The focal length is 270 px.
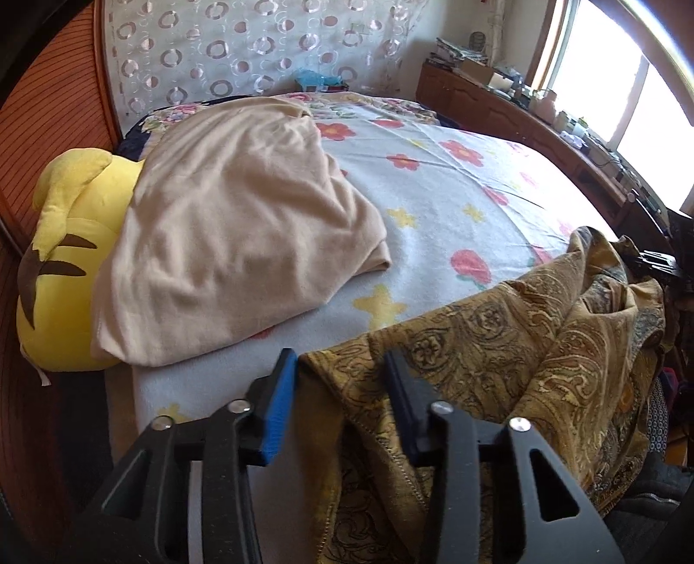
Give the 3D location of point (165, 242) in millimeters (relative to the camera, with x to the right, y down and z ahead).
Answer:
(-98, -28, 126)

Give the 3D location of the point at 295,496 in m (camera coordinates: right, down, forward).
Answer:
(-0.019, 0.086, 0.088)

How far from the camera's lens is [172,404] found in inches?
3.96

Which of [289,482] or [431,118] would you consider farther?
[431,118]

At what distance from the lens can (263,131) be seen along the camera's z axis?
0.191 m

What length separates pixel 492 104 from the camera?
111.6 cm

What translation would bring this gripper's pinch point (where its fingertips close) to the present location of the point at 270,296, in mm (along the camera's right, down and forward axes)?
(-34, -32, 0)

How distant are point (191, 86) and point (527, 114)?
6.638ft

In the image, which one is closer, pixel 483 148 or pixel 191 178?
pixel 191 178

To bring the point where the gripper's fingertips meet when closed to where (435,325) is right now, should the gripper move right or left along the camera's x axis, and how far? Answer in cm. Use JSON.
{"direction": "right", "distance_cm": 4.7}

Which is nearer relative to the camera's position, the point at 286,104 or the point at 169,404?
the point at 169,404

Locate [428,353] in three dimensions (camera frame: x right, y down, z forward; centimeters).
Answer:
(4.1, 2.8, 11.6)

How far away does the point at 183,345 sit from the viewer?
0.366 feet

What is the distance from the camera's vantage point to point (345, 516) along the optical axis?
0.268 ft

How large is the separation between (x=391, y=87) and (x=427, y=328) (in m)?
2.189

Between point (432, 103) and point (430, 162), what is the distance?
1.967 m

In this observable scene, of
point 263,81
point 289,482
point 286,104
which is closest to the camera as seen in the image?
point 289,482

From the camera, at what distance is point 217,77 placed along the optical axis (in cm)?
118.8

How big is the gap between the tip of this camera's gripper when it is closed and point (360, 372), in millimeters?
25

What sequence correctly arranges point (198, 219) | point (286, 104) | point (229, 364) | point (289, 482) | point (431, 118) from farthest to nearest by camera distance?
point (431, 118) > point (286, 104) > point (198, 219) > point (229, 364) > point (289, 482)

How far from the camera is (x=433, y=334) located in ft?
0.397

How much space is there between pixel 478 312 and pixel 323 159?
143 mm

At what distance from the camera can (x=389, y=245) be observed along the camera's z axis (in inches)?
6.20

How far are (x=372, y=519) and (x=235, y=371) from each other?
3.64 inches

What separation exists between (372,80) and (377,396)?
2.145m

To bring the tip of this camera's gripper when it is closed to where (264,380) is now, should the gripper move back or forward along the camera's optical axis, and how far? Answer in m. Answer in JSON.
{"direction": "back", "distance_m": 0.039}

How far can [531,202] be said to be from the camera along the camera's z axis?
238 millimetres
